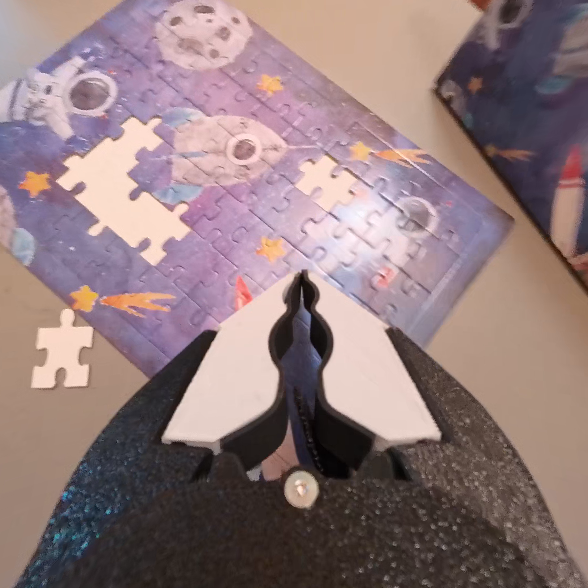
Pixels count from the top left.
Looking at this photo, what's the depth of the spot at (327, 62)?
0.206 m
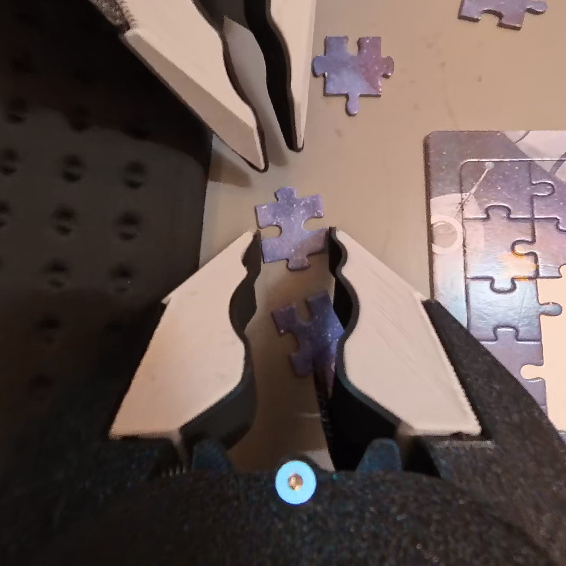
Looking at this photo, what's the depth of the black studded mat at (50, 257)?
0.137 m
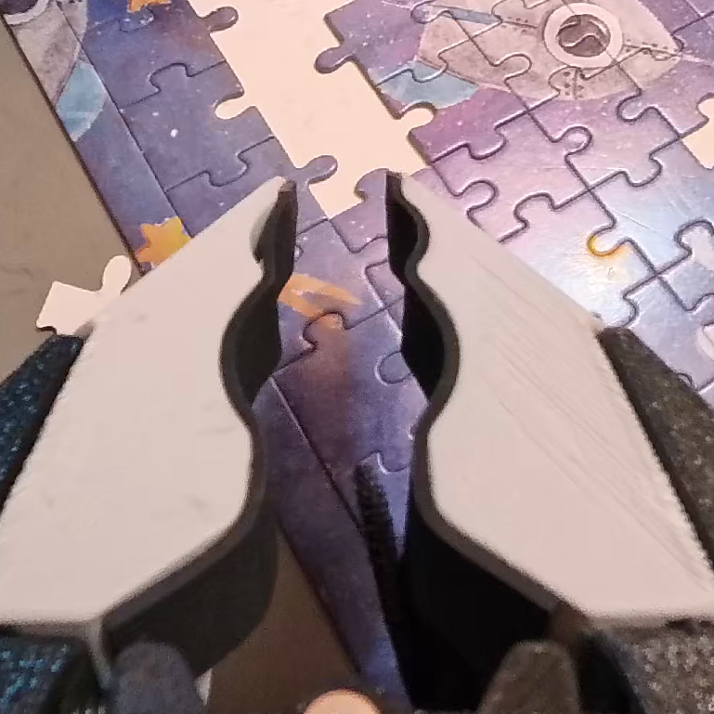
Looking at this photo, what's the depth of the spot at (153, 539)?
0.072 m
